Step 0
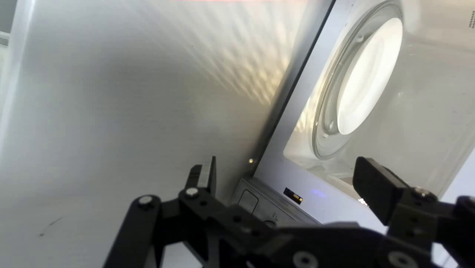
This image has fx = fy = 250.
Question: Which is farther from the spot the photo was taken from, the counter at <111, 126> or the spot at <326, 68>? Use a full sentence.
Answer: When the counter at <111, 126> and the spot at <326, 68> are compared by camera distance, the farther is the spot at <326, 68>.

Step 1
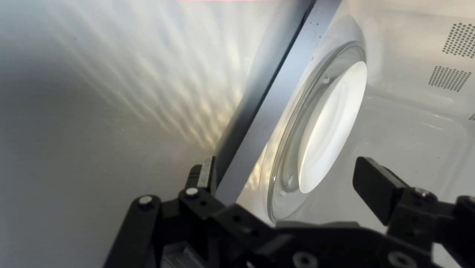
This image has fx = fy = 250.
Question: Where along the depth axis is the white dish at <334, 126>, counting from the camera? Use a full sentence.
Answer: The distance from the camera to the white dish at <334, 126> is 0.393 m.

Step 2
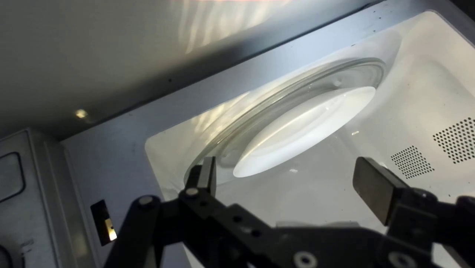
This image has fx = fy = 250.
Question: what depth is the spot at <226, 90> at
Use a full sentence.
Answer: Measured from the camera, the spot at <226, 90> is 0.200 m away.

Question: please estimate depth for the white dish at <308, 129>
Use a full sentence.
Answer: The white dish at <308, 129> has a depth from the camera of 0.357 m.

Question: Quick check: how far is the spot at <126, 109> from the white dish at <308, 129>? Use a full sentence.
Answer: The white dish at <308, 129> lies at a distance from the spot at <126, 109> of about 0.242 m.

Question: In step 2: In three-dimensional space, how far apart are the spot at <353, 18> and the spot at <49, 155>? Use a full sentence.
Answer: As the crow flies, the spot at <353, 18> to the spot at <49, 155> is 0.261 m.

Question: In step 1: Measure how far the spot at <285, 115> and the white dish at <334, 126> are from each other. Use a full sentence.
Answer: The estimated distance from the white dish at <334, 126> to the spot at <285, 115> is 0.163 m.

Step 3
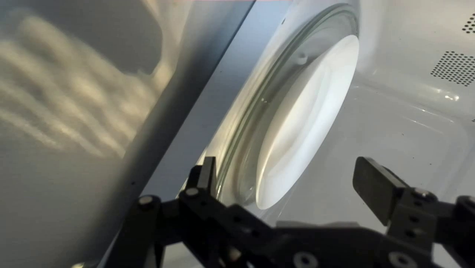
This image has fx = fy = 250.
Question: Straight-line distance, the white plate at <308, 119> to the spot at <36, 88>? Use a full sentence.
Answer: The white plate at <308, 119> and the spot at <36, 88> sit about 0.258 m from each other.

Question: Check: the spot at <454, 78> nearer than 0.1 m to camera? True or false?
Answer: False

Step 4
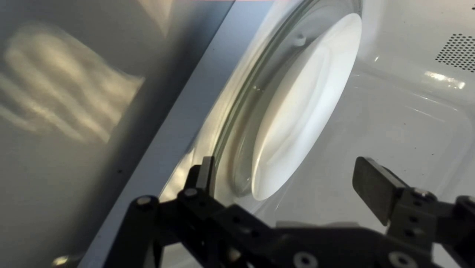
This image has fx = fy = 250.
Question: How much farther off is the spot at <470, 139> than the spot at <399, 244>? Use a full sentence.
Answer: The distance from the camera to the spot at <470, 139> minus the distance to the spot at <399, 244> comes out to 0.235 m.

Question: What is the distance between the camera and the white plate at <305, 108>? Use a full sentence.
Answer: Seen from the camera, the white plate at <305, 108> lies at a depth of 0.288 m.

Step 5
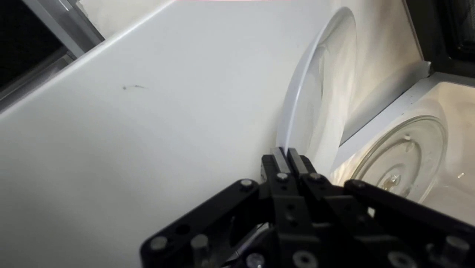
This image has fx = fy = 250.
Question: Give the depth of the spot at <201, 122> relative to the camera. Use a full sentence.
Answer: Relative to the camera, the spot at <201, 122> sits at a depth of 0.288 m.

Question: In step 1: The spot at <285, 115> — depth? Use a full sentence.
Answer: Relative to the camera, the spot at <285, 115> sits at a depth of 0.266 m.

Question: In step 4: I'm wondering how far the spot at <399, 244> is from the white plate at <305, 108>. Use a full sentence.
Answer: As the crow flies, the white plate at <305, 108> to the spot at <399, 244> is 0.224 m.

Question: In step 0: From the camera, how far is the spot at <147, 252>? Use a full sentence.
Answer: The spot at <147, 252> sits 0.079 m from the camera.

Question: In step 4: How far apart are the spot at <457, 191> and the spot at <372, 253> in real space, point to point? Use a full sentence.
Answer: The distance separating the spot at <457, 191> and the spot at <372, 253> is roughly 0.329 m.

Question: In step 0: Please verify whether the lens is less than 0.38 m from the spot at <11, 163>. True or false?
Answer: True

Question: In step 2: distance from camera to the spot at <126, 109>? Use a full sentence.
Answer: The spot at <126, 109> is at a depth of 0.211 m.

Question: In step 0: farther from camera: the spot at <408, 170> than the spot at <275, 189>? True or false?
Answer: True

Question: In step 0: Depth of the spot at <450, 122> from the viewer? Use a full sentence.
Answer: The spot at <450, 122> is at a depth of 0.466 m.

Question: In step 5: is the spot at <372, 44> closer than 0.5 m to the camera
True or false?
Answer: True

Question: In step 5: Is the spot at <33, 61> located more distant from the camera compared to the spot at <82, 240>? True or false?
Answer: True

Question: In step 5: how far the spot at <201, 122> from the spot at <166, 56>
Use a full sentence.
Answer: The direct distance between the spot at <201, 122> and the spot at <166, 56> works out to 0.080 m.

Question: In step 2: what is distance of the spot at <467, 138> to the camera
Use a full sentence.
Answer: The depth of the spot at <467, 138> is 0.267 m.

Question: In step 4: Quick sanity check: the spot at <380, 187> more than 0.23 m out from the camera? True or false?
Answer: False

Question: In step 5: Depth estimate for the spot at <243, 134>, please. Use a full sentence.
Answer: In camera coordinates, the spot at <243, 134> has a depth of 0.318 m.

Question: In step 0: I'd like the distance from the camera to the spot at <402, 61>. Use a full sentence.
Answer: The spot at <402, 61> lies at roughly 0.515 m from the camera.

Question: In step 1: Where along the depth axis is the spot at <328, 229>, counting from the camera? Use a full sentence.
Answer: From the lens, the spot at <328, 229> is about 0.088 m away.

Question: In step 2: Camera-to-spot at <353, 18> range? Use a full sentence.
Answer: Looking through the camera, the spot at <353, 18> is about 0.227 m away.

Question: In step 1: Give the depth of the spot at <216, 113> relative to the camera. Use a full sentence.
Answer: The spot at <216, 113> appears at a camera distance of 0.246 m.

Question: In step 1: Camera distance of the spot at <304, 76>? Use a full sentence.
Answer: The spot at <304, 76> is at a depth of 0.267 m.

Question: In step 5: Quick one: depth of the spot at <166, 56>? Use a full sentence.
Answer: The camera is separated from the spot at <166, 56> by 0.244 m.

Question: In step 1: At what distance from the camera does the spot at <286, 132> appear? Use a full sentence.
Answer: The camera sees the spot at <286, 132> at a depth of 0.276 m.

